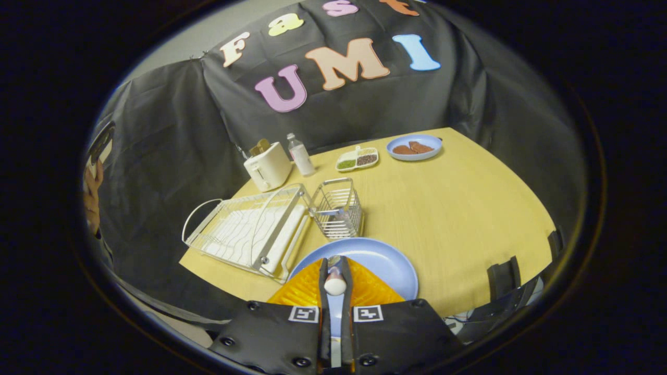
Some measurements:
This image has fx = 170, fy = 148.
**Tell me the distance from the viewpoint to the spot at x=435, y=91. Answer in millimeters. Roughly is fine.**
~560 millimetres

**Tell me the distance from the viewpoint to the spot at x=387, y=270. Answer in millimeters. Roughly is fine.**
~239 millimetres

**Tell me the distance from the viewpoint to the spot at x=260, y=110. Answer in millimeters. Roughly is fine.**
~833 millimetres

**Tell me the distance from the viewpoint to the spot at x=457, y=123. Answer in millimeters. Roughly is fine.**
~621 millimetres

